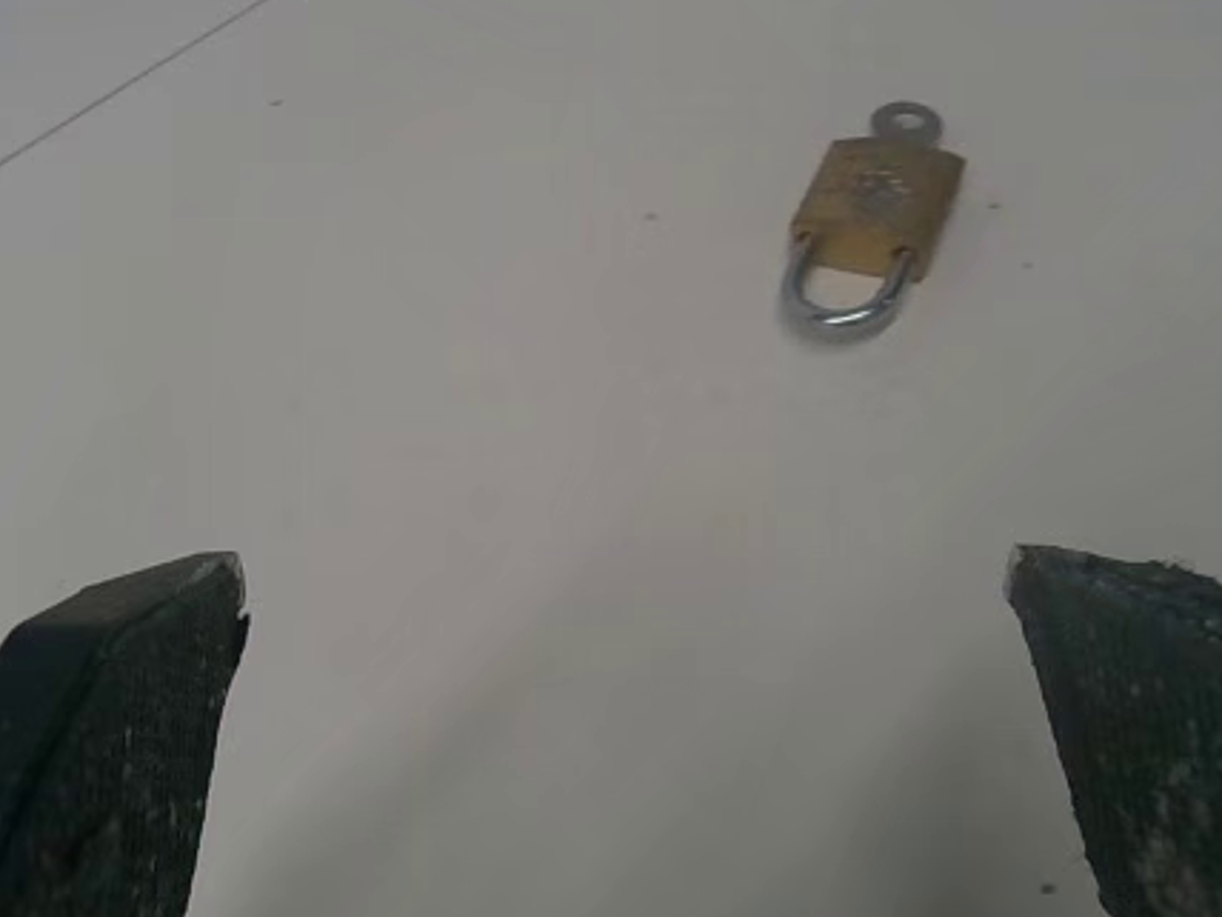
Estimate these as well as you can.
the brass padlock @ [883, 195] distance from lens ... 19.1 cm
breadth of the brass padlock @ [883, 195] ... 2.4 cm
